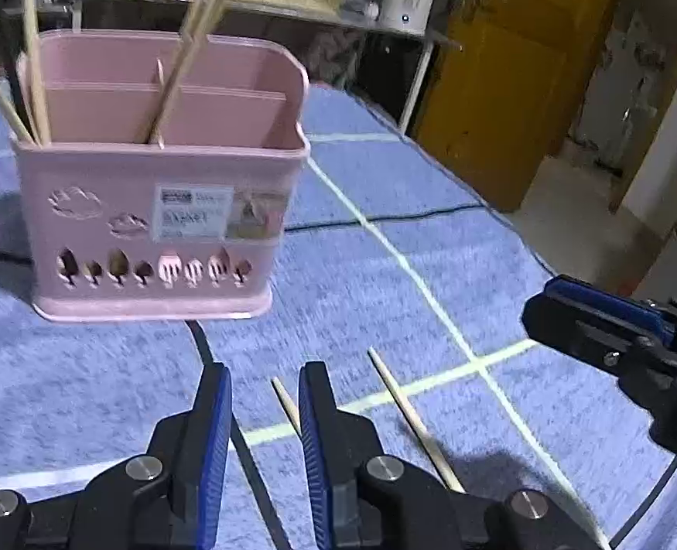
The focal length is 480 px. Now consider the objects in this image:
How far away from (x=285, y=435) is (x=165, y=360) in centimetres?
7.5

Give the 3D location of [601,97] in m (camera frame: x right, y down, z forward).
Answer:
(2.147, -1.356, 3.178)

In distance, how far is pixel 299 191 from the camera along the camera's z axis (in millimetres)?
408

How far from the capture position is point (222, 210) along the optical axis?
0.230 meters

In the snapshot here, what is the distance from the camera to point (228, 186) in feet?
0.725

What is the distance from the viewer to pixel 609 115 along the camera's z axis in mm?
3339

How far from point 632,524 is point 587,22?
2.011 metres

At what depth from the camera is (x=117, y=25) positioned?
46.17 inches

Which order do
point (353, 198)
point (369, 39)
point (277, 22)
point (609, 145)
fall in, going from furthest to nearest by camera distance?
point (609, 145) → point (369, 39) → point (277, 22) → point (353, 198)

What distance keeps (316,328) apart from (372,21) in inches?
47.99

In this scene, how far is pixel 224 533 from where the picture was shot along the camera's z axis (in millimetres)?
181

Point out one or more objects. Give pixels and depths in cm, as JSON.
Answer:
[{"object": "pink utensil holder", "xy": [159, 193], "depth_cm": 21.0}]

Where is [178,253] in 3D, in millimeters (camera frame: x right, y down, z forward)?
(-84, -11, 239)

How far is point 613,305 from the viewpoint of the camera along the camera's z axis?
0.169 metres

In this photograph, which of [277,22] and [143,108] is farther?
[277,22]

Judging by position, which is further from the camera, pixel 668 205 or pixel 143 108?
pixel 668 205

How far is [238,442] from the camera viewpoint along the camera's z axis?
0.717 feet

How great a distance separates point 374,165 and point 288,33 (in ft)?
4.021
